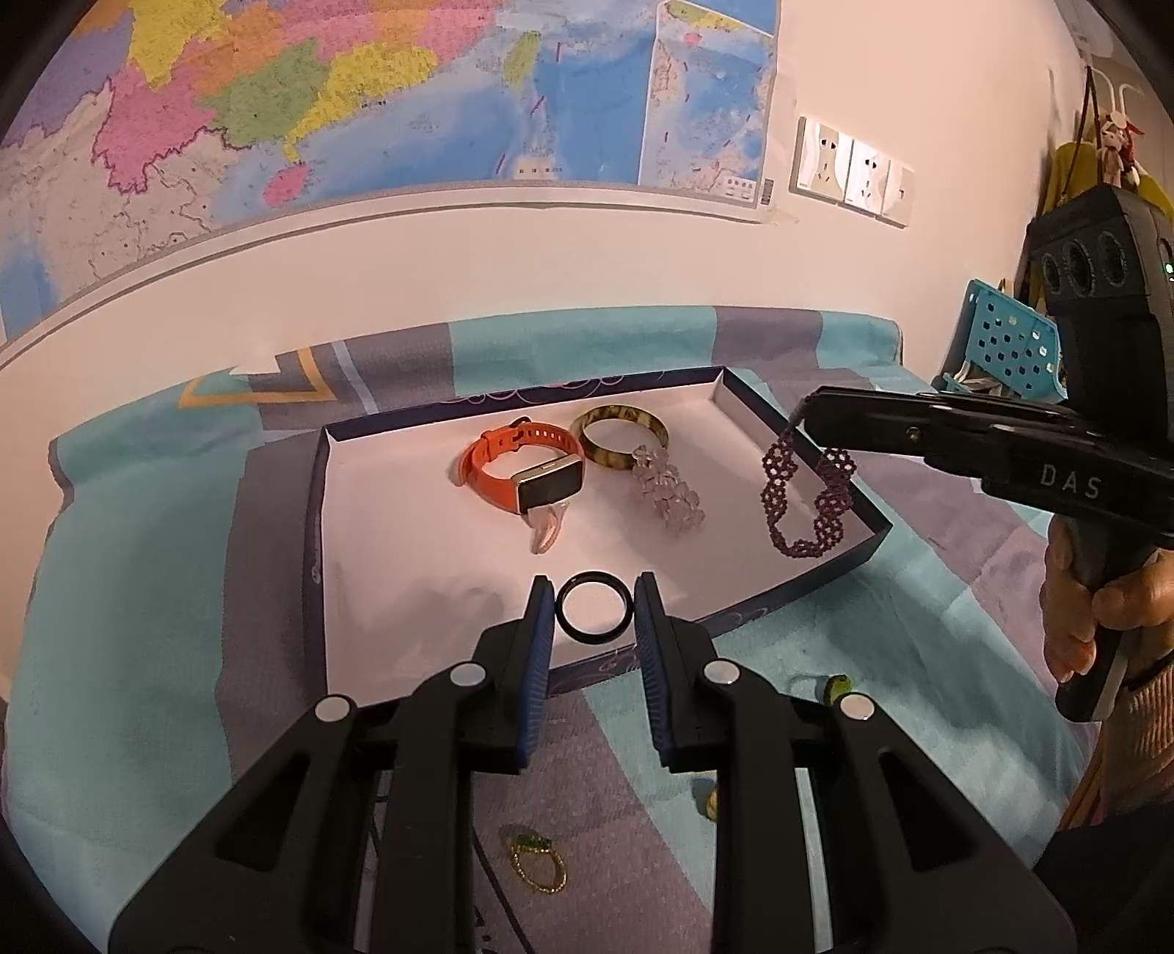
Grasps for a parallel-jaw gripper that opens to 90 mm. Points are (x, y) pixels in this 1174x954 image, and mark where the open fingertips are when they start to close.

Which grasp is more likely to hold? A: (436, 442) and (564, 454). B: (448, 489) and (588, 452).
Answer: B

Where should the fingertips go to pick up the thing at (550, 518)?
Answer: [[445, 476], [599, 479]]

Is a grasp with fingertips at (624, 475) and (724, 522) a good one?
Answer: No

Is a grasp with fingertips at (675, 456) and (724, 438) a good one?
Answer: No

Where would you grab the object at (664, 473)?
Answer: [[635, 506], [695, 479]]

